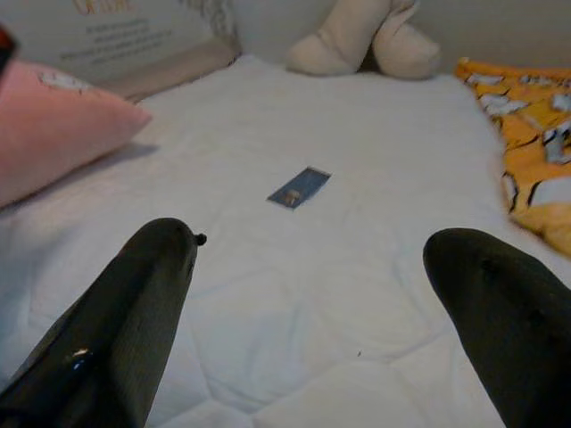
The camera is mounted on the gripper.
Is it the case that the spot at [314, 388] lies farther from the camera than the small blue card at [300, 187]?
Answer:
no
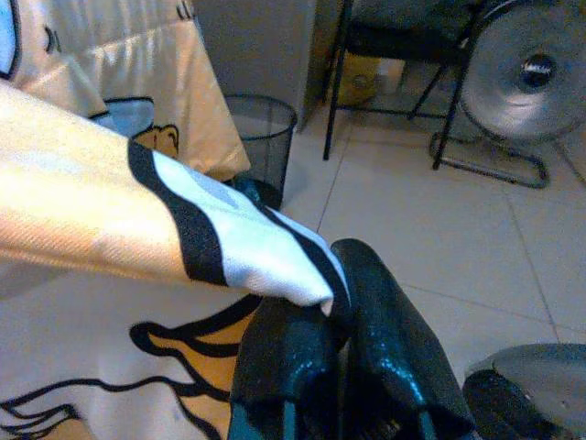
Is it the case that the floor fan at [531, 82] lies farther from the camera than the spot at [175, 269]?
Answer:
yes
